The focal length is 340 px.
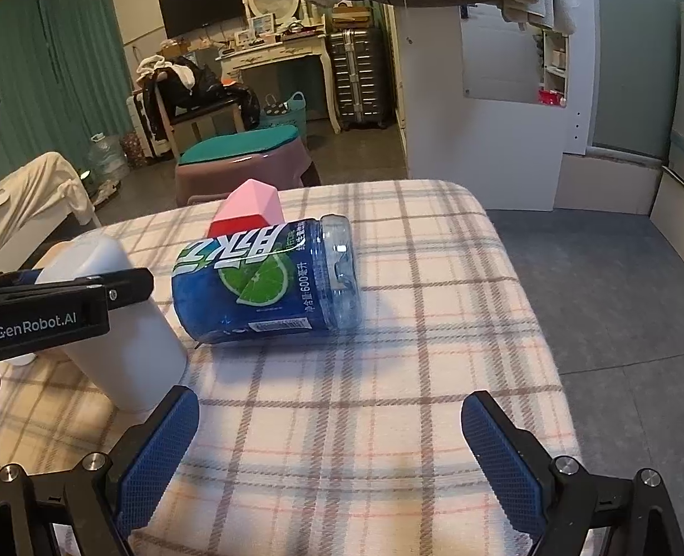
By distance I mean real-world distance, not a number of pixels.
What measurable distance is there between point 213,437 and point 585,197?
60.81 inches

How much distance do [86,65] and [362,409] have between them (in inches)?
158.67

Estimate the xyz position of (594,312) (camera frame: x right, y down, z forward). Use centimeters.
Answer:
(75.4, 9.1, 81.6)

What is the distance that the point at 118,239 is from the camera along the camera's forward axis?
1.260 feet

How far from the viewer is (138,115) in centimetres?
223.3

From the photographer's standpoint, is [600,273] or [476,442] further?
[600,273]

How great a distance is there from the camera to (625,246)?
1012 mm

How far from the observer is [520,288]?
227 millimetres

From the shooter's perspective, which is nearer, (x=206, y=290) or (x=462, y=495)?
(x=462, y=495)

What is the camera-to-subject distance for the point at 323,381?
0.19 meters

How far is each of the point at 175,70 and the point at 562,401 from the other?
198.9 cm

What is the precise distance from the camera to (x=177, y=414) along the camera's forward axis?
0.299ft

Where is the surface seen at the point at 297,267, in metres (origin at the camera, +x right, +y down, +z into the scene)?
(-0.023, -0.006, 0.181)

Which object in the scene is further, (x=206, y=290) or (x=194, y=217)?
(x=194, y=217)

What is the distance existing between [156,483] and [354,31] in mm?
2326

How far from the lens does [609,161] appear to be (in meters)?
1.03

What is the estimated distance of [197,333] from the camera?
196mm
